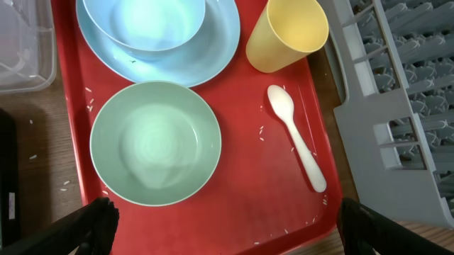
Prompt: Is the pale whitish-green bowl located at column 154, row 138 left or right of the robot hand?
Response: left

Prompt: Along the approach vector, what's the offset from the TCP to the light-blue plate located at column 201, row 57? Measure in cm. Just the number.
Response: 22.8

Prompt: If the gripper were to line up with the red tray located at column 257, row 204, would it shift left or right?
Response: right

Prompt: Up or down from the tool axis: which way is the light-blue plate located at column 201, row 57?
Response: up

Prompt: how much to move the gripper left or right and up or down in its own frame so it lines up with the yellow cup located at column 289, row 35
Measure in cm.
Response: 7.9 to the right and 5.0 up

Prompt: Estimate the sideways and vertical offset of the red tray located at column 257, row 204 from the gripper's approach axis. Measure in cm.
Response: 3.8 to the right and 13.7 down

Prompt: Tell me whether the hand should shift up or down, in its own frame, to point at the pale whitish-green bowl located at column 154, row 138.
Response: down

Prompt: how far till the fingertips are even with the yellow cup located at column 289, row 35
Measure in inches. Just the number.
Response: 9.5

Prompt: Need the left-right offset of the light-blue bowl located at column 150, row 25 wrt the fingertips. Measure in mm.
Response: 92 to the left

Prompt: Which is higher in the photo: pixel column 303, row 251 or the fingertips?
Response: the fingertips

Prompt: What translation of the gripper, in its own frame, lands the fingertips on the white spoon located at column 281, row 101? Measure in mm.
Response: 73 to the right, 32 down and 223 forward

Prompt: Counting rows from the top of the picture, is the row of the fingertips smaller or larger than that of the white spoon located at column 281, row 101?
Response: larger

